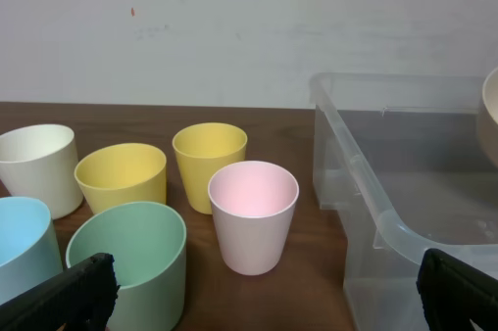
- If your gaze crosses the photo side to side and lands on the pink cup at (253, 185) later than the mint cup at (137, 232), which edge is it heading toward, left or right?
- Right.
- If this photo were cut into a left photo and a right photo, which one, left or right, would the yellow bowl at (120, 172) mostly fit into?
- Left.
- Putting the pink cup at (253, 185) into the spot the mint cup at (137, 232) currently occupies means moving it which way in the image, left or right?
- Left.
